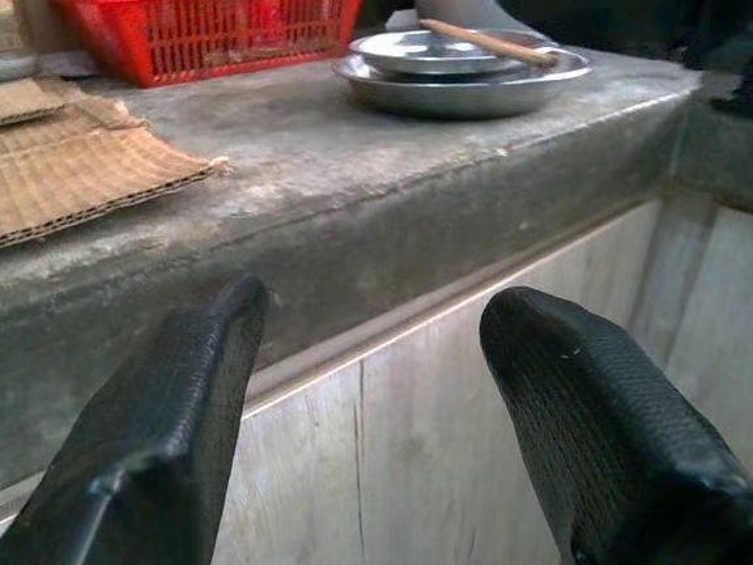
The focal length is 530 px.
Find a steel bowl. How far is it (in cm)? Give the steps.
Location: (513, 93)
Edges: (354, 89), (572, 81)
Size in the image = √((572 − 354)² + (89 − 81)²) = 218 px
Actual size ≈ 14.7 cm
Depth = focal length × actual size / size in the image = 530 × 14.7 / 218 = 35.7 cm
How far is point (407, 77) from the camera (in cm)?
35.3
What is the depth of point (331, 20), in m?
0.597
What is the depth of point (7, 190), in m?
0.262
